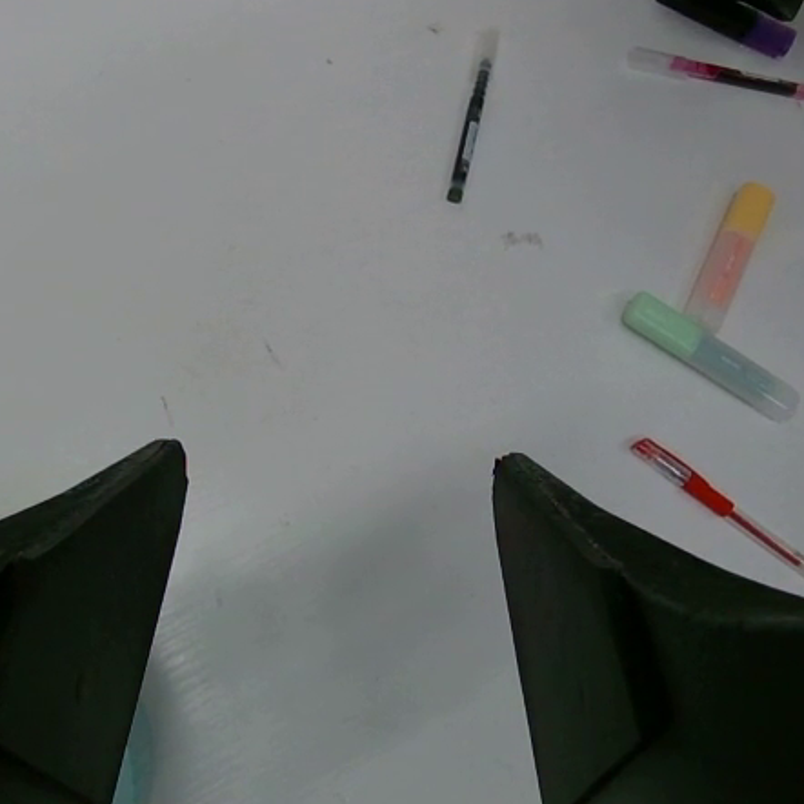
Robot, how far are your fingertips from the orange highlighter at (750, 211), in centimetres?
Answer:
43.0
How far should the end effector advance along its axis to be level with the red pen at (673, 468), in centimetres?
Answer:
14.2
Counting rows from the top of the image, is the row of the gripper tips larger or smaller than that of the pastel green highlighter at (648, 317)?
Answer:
larger
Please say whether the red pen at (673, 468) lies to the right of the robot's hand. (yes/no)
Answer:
yes
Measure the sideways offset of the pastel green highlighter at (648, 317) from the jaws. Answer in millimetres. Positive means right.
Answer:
175
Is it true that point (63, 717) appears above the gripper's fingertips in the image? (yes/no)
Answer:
no
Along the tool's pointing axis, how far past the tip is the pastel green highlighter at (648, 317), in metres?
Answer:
0.222
